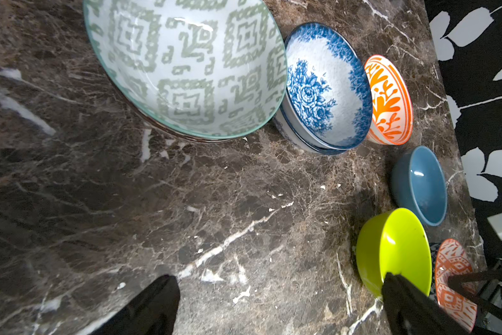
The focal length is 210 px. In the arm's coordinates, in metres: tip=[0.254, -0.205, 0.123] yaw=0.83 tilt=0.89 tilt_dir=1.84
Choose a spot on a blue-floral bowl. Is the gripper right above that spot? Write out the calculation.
Blue-floral bowl: at (327, 105)
Going straight down, the gripper lands at: (210, 255)
Gap right in the picture ≈ 0.112 m
Gap up in the picture ≈ 0.150 m
Picture right, in the arm's axes = (cos(yaw), sin(yaw)) = (cos(0.83), sin(0.83)) = (0.675, 0.738)
Picture up, in the arm's axes = (-sin(yaw), cos(yaw)) = (-0.738, 0.675)
Move = gap right × picture right + gap up × picture up = 0.112 × (0.675, 0.738) + 0.150 × (-0.738, 0.675) = (-0.035, 0.184) m
New position = tip + move = (0.254, -0.205) + (-0.035, 0.184) = (0.219, -0.021) m
Length of the move = √((-0.035)² + 0.184²) = 0.187 m
Lined up (within 0.02 m)? 0.187 ≥ 0.02, so no
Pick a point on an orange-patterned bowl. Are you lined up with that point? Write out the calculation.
Orange-patterned bowl: at (392, 113)
Going straight down, the gripper lands at: (210, 255)
Gap right in the picture ≈ 0.225 m
Gap up in the picture ≈ 0.165 m
Picture right, in the arm's axes = (cos(yaw), sin(yaw)) = (cos(0.83), sin(0.83)) = (0.675, 0.738)
Picture up, in the arm's axes = (-sin(yaw), cos(yaw)) = (-0.738, 0.675)
Move = gap right × picture right + gap up × picture up = 0.225 × (0.675, 0.738) + 0.165 × (-0.738, 0.675) = (0.030, 0.277) m
New position = tip + move = (0.254, -0.205) + (0.030, 0.277) = (0.284, 0.072) m
Length of the move = √(0.030² + 0.277²) = 0.279 m
Lined up (within 0.02 m)? 0.279 ≥ 0.02, so no
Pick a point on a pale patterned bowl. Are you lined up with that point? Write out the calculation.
Pale patterned bowl: at (187, 41)
Going straight down, the gripper lands at: (210, 255)
Gap right in the picture ≈ -0.041 m
Gap up in the picture ≈ 0.155 m
Picture right, in the arm's axes = (cos(yaw), sin(yaw)) = (cos(0.83), sin(0.83)) = (0.675, 0.738)
Picture up, in the arm's axes = (-sin(yaw), cos(yaw)) = (-0.738, 0.675)
Move = gap right × picture right + gap up × picture up = -0.041 × (0.675, 0.738) + 0.155 × (-0.738, 0.675) = (-0.142, 0.074) m
New position = tip + move = (0.254, -0.205) + (-0.142, 0.074) = (0.112, -0.131) m
Length of the move = √((-0.142)² + 0.074²) = 0.160 m
Lined up (within 0.02 m)? 0.160 ≥ 0.02, so no
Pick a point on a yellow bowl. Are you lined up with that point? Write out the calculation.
Yellow bowl: at (392, 249)
Going straight down, the gripper lands at: (210, 255)
Gap right in the picture ≈ 0.247 m
Gap up in the picture ≈ -0.009 m, ignoring height (the point only appears above the landing spot because of the viewpoint)
Picture right, in the arm's axes = (cos(yaw), sin(yaw)) = (cos(0.83), sin(0.83)) = (0.675, 0.738)
Picture up, in the arm's axes = (-sin(yaw), cos(yaw)) = (-0.738, 0.675)
Move = gap right × picture right + gap up × picture up = 0.247 × (0.675, 0.738) + (-0.009) × (-0.738, 0.675) = (0.173, 0.176) m
New position = tip + move = (0.254, -0.205) + (0.173, 0.176) = (0.427, -0.029) m
Length of the move = √(0.173² + 0.176²) = 0.247 m
Lined up (within 0.02 m)? 0.247 ≥ 0.02, so no
